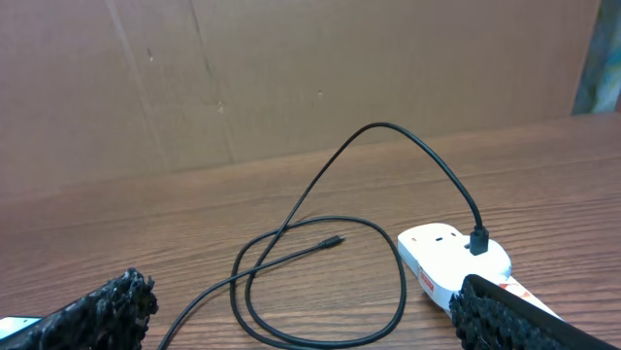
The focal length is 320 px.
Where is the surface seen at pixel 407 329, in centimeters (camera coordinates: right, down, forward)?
(8.5, 13.2, 26.7)

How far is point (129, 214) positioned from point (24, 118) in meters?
0.328

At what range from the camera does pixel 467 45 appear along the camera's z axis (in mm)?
555

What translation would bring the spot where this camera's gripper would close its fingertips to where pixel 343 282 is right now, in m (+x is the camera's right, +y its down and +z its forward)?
(0.037, 0.076, 0.228)

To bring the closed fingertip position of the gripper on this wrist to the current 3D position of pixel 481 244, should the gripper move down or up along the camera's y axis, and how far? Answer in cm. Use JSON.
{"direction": "down", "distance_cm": 2.1}

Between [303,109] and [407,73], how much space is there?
20.2 cm

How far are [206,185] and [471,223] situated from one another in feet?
1.414

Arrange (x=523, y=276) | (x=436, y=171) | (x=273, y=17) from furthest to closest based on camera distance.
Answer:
1. (x=273, y=17)
2. (x=436, y=171)
3. (x=523, y=276)

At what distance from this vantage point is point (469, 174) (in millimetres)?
468

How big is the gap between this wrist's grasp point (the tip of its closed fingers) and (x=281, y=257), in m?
0.286

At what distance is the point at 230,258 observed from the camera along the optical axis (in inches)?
15.16

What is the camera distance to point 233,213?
1.553ft

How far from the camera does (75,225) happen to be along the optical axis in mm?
523

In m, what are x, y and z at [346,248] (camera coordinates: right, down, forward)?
(0.046, 0.087, 0.366)

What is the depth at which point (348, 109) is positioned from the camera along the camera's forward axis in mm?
605

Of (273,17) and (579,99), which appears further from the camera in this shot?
(579,99)

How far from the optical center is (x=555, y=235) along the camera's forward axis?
33.2cm

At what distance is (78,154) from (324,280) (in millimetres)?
606

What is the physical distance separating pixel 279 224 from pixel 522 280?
27.8cm

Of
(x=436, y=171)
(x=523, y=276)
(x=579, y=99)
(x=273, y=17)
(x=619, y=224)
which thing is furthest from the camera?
(x=579, y=99)

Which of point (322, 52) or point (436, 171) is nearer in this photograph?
point (436, 171)

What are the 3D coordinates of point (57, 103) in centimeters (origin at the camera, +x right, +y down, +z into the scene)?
(-48.3, -13.6, 60.2)

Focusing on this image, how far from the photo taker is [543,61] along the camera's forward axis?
56.5cm

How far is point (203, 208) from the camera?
503 millimetres

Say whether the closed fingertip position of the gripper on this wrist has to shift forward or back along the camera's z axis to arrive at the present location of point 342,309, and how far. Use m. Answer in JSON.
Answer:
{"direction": "forward", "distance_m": 0.199}

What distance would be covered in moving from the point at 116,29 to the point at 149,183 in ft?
0.927

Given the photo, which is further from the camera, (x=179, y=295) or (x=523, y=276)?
(x=179, y=295)
